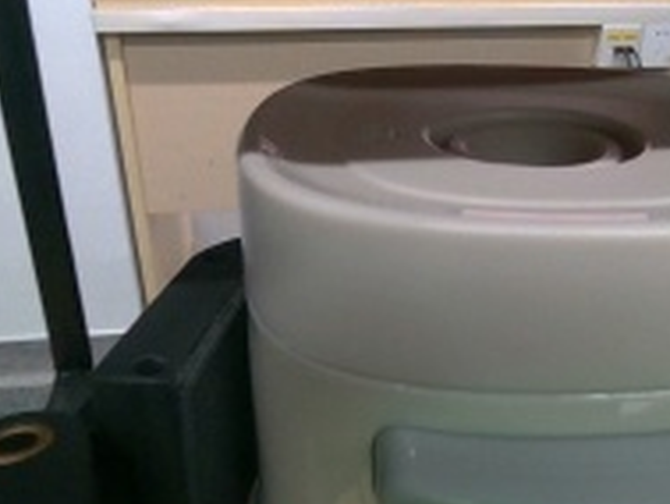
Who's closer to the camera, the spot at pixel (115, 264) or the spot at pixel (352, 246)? the spot at pixel (352, 246)
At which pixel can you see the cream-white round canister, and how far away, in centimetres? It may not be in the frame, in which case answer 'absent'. (554, 346), 6 centimeters
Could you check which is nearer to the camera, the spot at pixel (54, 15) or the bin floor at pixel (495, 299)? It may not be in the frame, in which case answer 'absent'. absent
